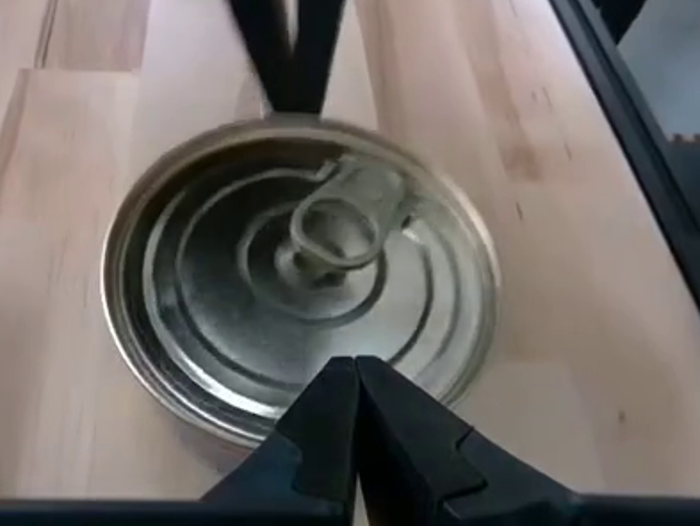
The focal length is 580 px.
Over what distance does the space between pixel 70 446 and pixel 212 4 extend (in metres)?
0.189

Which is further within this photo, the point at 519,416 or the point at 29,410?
the point at 519,416

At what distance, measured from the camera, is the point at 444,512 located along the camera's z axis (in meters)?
0.058

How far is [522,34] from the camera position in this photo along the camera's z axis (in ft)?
0.872

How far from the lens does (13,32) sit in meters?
0.215

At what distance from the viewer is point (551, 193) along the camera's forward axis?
0.212 meters

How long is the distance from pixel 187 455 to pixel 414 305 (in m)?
0.067

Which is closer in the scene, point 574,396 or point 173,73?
point 574,396

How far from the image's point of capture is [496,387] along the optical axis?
0.164 meters

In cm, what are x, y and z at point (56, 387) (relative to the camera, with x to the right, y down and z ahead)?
(-7.6, 3.2, 14.2)

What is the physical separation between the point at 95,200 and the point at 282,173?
0.075 meters

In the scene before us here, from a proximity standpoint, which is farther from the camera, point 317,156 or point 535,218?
point 535,218

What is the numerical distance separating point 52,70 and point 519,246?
7.02 inches

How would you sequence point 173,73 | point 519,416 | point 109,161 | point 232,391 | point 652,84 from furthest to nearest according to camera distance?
point 652,84 > point 173,73 > point 109,161 > point 519,416 > point 232,391

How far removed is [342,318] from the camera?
12.9 cm

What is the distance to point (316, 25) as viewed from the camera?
14.0 centimetres

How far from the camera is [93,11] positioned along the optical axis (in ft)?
0.753

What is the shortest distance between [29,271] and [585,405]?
163 mm

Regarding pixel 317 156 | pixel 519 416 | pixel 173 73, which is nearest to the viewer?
pixel 317 156

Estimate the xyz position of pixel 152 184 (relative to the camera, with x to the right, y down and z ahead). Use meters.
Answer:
(-0.045, -0.018, 0.128)

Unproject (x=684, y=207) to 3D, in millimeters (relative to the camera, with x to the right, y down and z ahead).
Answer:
(120, -20, 217)

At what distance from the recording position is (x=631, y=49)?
5.954ft

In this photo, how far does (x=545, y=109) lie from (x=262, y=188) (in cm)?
14.8
